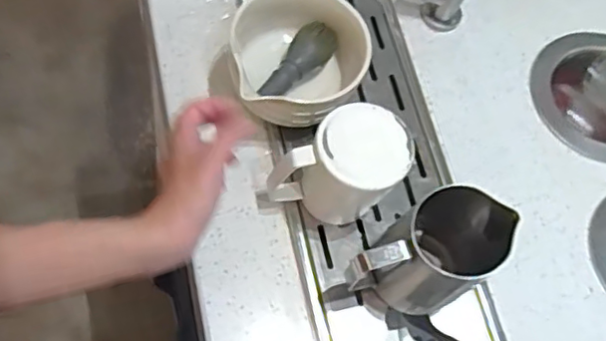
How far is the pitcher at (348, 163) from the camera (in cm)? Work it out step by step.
Endpoints: (275, 202), (380, 106)
Real size ≈ 12.0 cm
Size in the image = √((380 − 275)² + (202 − 106)²) = 142 px
Focal length ≈ 600 px
Distance from the camera = focal length × real size ÷ size in the image = 600 × 12.0 ÷ 142 = 50.7 cm
